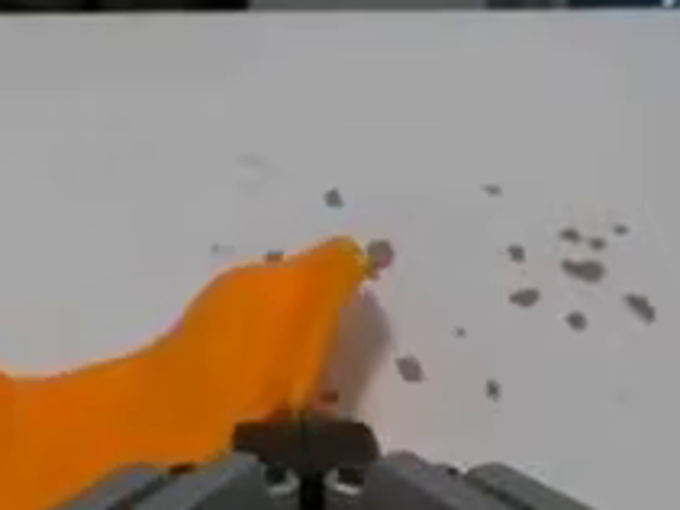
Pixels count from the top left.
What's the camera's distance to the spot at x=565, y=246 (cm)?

29.6 centimeters

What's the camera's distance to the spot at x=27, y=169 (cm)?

33.4 centimeters

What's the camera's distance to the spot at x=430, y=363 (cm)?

26.4 centimeters

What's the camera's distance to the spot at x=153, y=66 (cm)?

38.2 centimeters

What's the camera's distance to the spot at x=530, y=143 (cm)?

33.6 centimeters

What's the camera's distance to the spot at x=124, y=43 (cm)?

39.7 centimeters

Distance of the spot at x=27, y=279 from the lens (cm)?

29.3 centimeters

